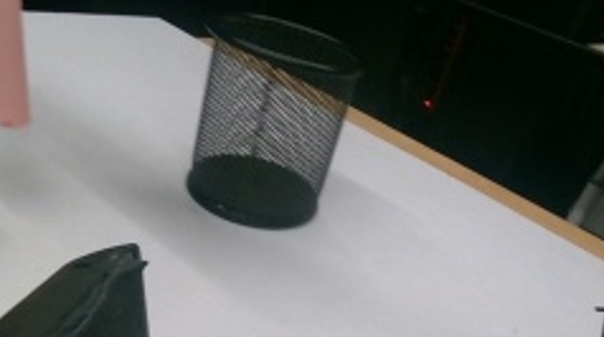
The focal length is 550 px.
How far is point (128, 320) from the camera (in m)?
0.08
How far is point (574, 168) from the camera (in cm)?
160.6
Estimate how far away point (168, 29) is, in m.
0.62
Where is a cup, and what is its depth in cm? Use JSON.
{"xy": [267, 122], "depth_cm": 28.6}
